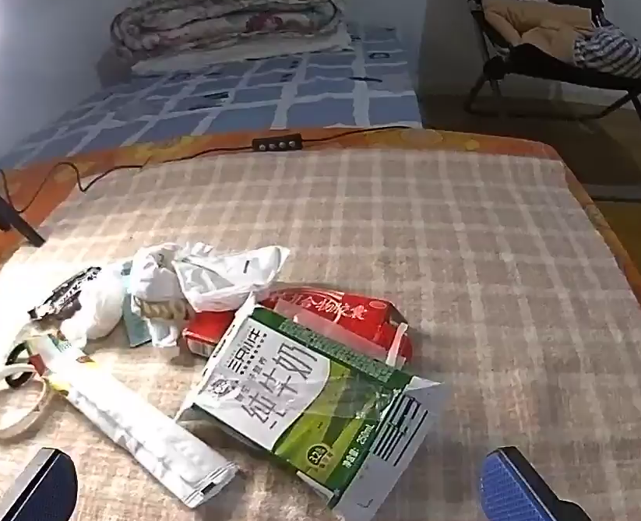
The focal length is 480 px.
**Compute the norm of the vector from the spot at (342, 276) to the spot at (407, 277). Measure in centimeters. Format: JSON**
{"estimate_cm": 5.5}

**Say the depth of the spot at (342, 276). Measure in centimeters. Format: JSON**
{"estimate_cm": 40.4}

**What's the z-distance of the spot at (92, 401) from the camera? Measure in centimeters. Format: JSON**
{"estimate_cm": 28.7}

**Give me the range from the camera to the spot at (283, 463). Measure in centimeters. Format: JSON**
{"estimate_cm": 23.9}

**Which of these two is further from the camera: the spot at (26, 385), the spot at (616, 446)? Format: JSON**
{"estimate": "spot at (26, 385)"}

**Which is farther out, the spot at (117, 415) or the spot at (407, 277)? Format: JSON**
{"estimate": "spot at (407, 277)"}

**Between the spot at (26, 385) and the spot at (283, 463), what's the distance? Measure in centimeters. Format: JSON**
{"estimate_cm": 23.1}

